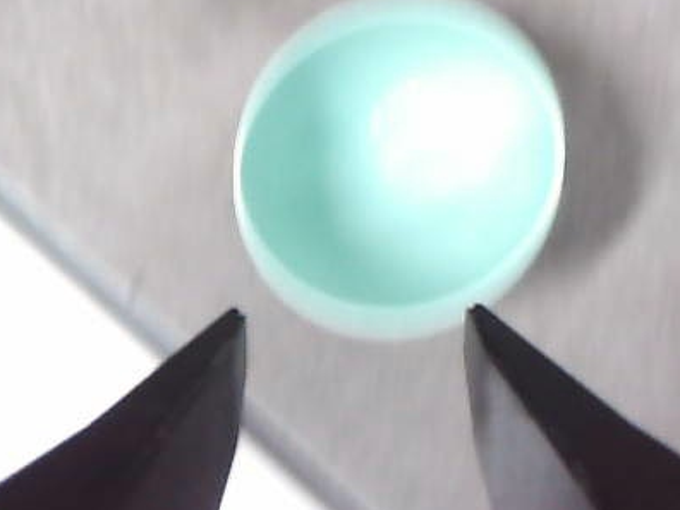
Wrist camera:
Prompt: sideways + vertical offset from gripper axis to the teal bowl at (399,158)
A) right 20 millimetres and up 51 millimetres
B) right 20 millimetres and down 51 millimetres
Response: B

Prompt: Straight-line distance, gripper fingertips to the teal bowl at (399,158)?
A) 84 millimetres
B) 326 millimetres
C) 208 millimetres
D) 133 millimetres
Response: C

